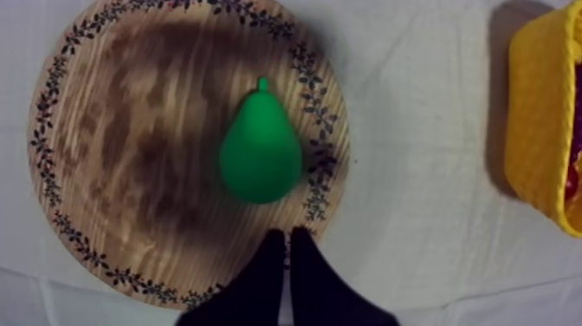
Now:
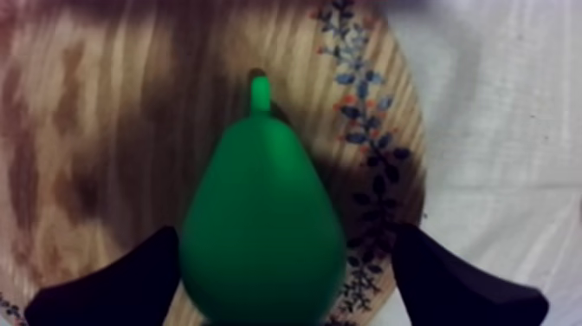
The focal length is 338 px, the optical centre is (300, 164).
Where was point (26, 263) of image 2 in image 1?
[100, 195]
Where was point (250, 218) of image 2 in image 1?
[258, 124]
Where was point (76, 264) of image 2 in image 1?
[141, 192]
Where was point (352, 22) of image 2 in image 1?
[306, 53]
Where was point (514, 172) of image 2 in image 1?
[414, 138]
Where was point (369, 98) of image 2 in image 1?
[315, 89]
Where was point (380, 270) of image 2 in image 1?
[328, 189]
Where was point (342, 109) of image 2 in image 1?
[302, 95]
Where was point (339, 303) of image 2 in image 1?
[305, 212]
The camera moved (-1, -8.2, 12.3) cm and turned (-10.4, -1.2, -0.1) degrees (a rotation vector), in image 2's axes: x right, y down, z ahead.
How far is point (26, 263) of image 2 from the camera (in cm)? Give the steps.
In image 1: (100, 195)
Lens distortion: too large to triangulate
Estimated depth ~ 14.7 cm
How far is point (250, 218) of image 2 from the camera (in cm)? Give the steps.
In image 1: (258, 124)
Lens distortion: small
Without the rotation = (258, 124) rotated by (10.4, 1.2, 0.1) degrees = (264, 60)
Disparity in y = 60 - 218 = -158 px
Pixels from centre = 60 - 164 = -104 px
Depth = (focal length * move down - pixels from centre * move ahead) / disparity = (338 * (-8.2) - (-104) * 12.3) / (-158) = (-2771.6 - (-1279.2)) / (-158) = -1492.4 / (-158) = 9.4 cm
